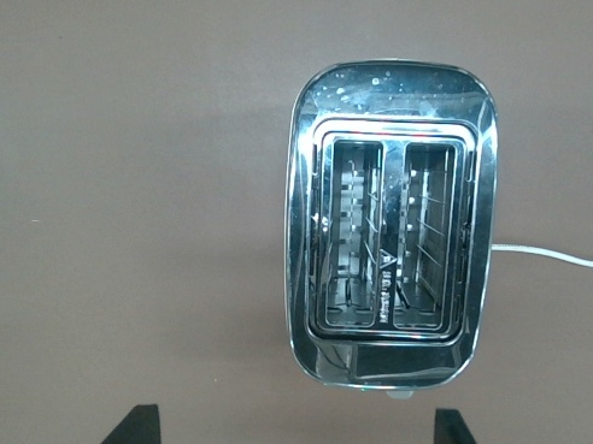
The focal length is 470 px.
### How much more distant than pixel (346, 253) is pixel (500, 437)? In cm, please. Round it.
11 cm.

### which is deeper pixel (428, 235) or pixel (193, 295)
Pixel (193, 295).

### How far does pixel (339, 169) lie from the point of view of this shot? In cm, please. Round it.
38 cm.

